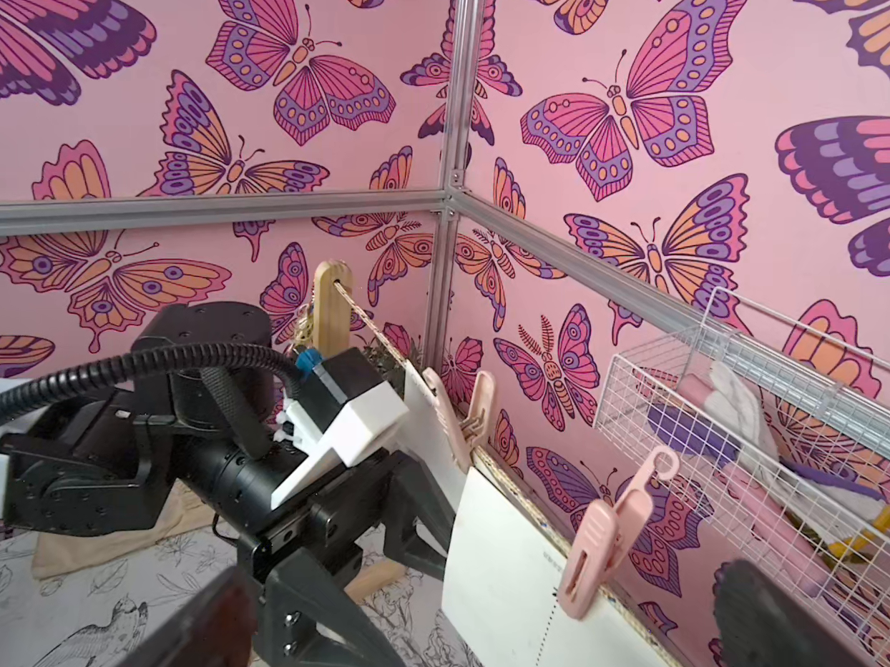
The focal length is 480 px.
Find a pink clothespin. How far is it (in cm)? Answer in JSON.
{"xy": [609, 530], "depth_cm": 18.9}
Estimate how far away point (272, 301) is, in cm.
78.9
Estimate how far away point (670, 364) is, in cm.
60.9
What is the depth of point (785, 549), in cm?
35.6
